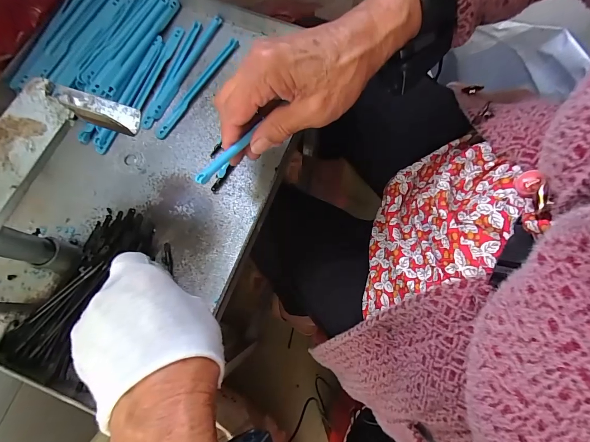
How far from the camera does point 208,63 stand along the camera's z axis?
0.359 metres

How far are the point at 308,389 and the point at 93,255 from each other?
0.771 meters

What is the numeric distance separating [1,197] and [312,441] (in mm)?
920

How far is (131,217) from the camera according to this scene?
0.298m

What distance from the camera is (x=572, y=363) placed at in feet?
0.414

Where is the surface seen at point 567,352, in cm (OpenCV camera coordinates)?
(11.2, 5.4, 13.0)

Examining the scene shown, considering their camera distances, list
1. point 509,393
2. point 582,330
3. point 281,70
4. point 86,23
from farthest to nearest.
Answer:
point 86,23
point 281,70
point 509,393
point 582,330

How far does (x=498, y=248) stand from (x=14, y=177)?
341mm

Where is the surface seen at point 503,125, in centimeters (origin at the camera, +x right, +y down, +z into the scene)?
(18.7, -8.5, 28.3)

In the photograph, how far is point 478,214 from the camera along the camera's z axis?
0.253 meters

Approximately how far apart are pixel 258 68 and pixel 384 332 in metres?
0.262

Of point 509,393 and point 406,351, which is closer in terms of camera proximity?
point 509,393

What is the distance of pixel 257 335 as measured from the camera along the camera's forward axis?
3.003ft

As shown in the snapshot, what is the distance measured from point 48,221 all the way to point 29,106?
0.427 ft

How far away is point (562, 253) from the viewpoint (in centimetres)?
15.6

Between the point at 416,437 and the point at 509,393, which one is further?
the point at 416,437

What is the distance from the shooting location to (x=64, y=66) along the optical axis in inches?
12.86

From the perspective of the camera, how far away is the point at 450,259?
0.849 ft

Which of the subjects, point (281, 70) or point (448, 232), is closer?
point (281, 70)

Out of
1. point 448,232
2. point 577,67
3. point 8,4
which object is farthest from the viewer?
point 577,67

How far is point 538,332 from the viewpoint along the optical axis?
14.6 centimetres

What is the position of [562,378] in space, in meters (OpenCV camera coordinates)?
(0.108, 0.064, 0.128)

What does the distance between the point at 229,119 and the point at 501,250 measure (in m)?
0.231
